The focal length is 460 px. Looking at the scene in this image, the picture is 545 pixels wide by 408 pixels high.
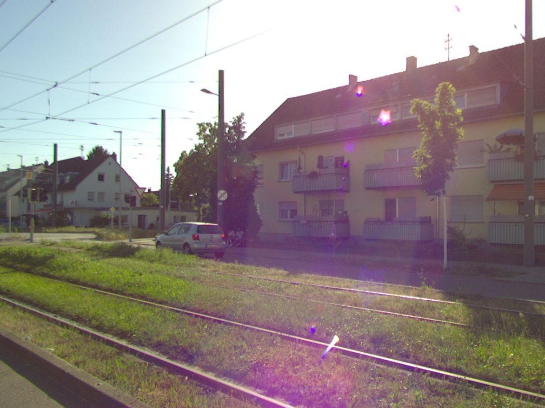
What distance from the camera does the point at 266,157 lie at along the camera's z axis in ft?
112

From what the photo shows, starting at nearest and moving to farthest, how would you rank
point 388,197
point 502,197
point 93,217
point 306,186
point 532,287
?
point 532,287 < point 502,197 < point 388,197 < point 306,186 < point 93,217

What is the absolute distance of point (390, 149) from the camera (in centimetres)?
2612

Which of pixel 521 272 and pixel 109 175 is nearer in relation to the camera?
pixel 521 272

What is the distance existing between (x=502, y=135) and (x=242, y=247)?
1463cm

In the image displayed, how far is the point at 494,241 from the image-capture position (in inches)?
794

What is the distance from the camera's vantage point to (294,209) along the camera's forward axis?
105 ft

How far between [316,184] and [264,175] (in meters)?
6.74

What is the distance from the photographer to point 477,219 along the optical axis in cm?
2222

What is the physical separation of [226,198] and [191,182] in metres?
31.1

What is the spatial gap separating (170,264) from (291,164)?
18.2 metres

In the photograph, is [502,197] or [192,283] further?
[502,197]

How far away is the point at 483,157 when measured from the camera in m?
22.0

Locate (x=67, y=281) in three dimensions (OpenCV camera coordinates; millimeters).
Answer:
(-4658, 1737, 11358)

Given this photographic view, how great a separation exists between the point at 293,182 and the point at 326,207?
2.67m

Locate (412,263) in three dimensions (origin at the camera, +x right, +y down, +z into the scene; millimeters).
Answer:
(4718, 1946, 15169)

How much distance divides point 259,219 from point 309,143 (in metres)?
5.90

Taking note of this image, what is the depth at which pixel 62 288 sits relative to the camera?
983 centimetres

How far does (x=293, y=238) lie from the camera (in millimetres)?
29910

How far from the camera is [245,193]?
30.8 meters

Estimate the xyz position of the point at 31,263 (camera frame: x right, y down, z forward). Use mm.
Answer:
(-6749, 1663, 14150)

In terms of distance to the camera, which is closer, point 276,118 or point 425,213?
point 425,213

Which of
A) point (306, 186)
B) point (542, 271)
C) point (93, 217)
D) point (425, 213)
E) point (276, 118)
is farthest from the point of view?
point (93, 217)
